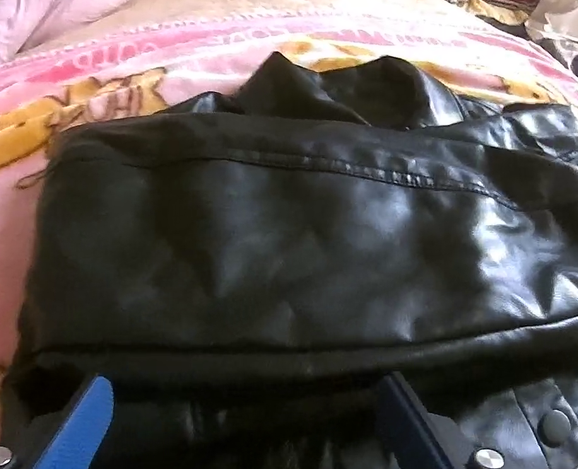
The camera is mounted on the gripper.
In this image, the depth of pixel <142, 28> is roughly 21 in.
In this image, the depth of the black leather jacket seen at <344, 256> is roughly 6 in.
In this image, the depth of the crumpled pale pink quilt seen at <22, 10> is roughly 20 in.
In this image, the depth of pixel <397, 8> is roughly 30 in.
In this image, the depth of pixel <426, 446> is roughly 3 in.
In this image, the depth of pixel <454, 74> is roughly 16 in.
